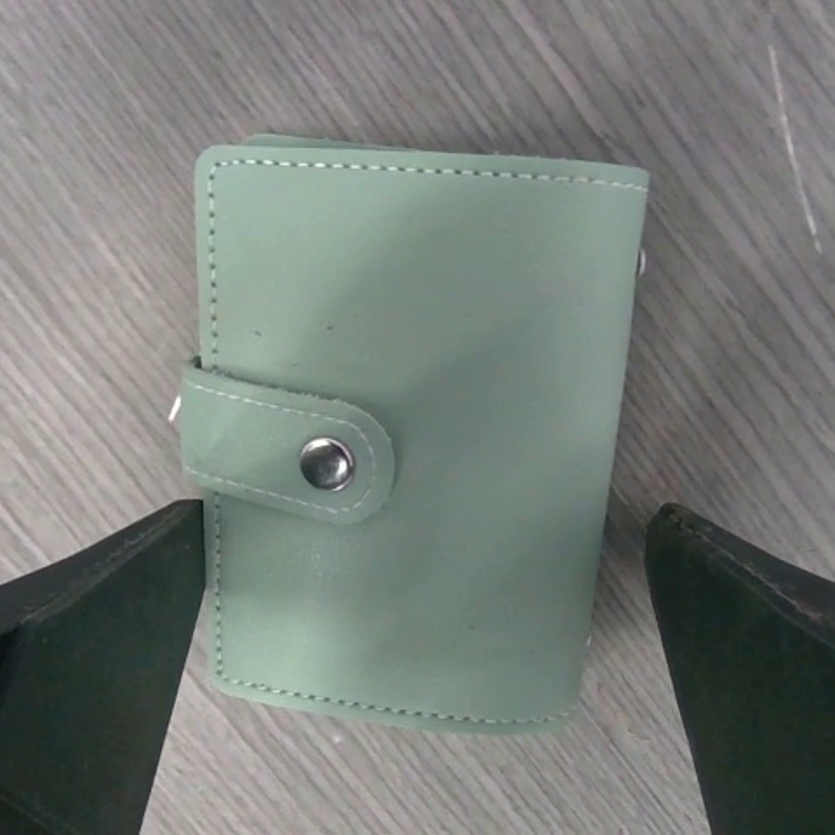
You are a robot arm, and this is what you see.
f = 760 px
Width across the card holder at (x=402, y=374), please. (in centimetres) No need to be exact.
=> 8cm
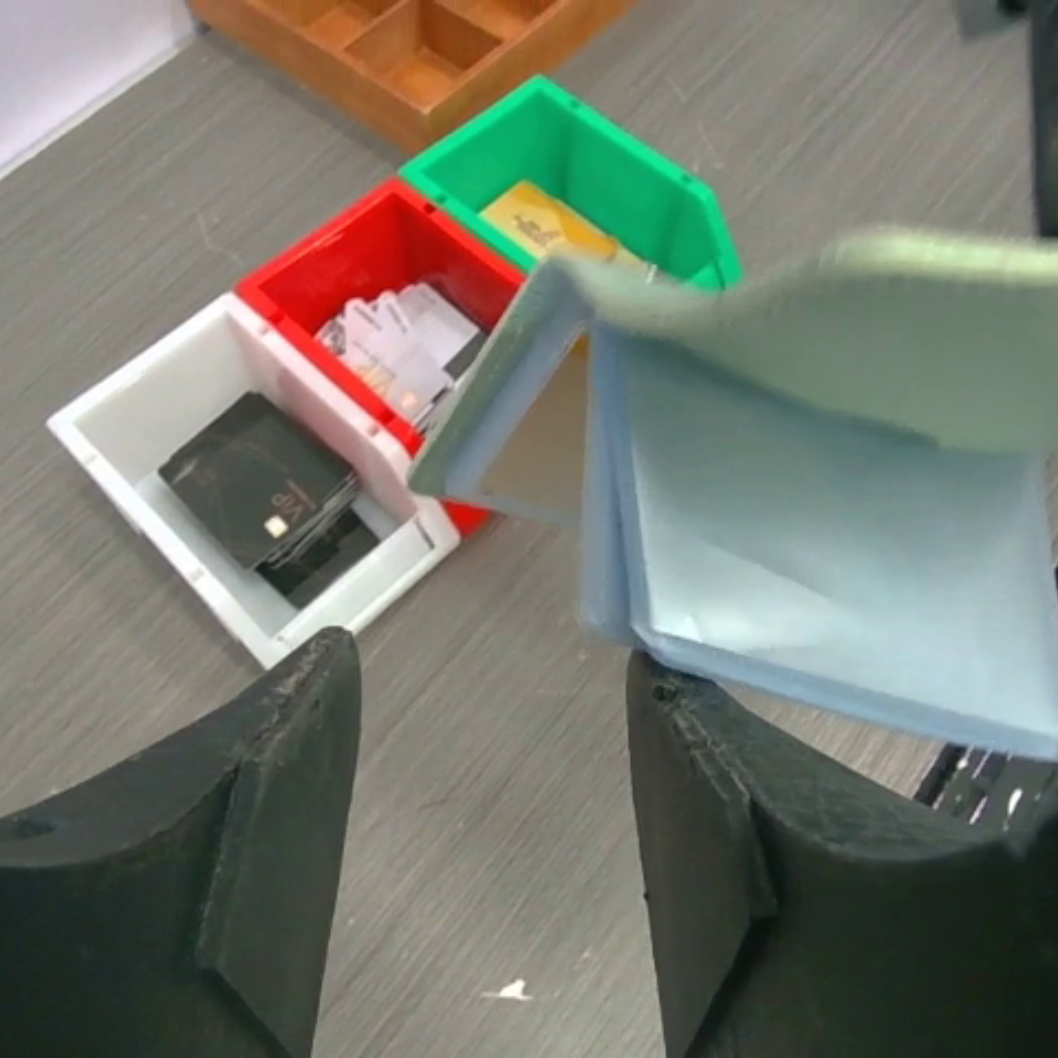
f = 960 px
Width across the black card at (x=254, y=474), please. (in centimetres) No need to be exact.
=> 8cm
